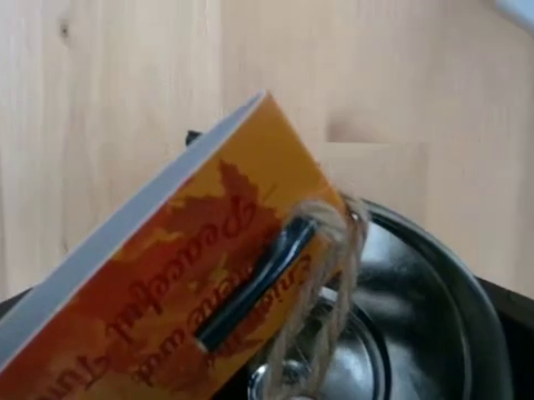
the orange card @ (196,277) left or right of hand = left
